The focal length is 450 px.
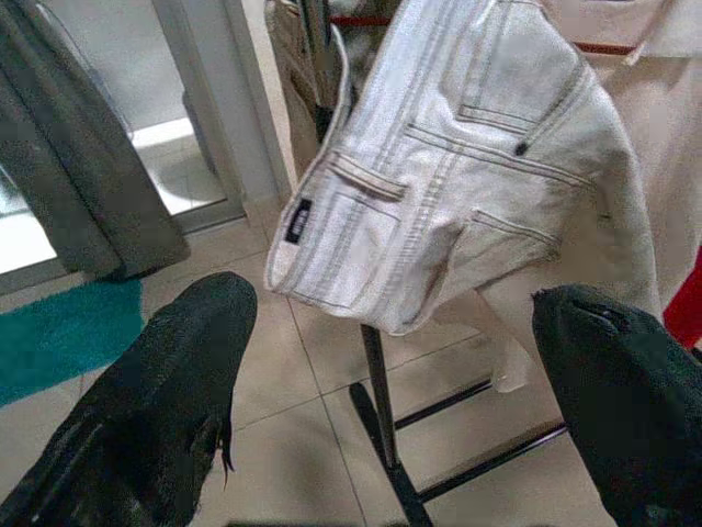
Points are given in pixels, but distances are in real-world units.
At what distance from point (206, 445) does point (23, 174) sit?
3.538 feet

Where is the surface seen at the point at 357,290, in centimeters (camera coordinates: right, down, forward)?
(0.0, 1.6, 26.2)

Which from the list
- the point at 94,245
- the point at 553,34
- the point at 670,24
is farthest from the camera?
the point at 94,245

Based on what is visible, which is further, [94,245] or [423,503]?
[94,245]

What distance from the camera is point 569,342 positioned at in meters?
0.085

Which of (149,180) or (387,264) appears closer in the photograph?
(387,264)

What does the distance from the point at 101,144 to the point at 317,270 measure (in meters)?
0.885

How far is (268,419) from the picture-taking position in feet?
3.010

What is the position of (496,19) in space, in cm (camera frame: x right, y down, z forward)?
(6.9, -12.1, 21.9)

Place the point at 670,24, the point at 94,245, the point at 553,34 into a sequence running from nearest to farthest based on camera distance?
the point at 553,34, the point at 670,24, the point at 94,245

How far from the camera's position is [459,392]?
92.5cm

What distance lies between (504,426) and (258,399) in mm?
504

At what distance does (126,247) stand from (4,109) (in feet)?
1.190

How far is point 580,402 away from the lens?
8.4 centimetres

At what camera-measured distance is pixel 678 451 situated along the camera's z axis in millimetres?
61

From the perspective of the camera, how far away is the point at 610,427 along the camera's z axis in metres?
0.076

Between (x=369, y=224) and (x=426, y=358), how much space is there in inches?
31.02

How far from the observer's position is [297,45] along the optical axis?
0.311 m

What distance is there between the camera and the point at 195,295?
3.27 inches

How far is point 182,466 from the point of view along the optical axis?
68 millimetres

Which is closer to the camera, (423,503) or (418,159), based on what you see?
(418,159)

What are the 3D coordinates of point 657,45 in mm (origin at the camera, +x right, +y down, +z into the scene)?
(224, -163, 332)

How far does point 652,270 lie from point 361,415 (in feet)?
2.316
